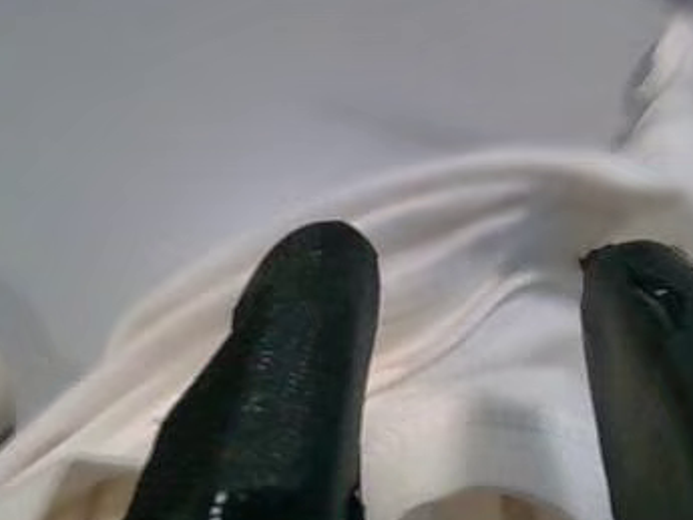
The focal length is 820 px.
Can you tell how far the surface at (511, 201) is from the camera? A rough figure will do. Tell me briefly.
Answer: 170 millimeters from the camera.
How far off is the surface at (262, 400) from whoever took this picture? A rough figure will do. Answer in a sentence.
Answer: It's 66 millimeters away.
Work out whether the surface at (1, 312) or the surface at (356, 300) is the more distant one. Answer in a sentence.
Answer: The surface at (1, 312) is the farther one.
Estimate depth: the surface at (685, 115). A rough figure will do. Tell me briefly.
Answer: 253 millimeters or so.
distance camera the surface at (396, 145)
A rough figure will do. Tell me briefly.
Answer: Approximately 342 millimeters.
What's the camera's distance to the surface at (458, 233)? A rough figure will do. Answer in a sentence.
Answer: It's about 176 millimeters away.
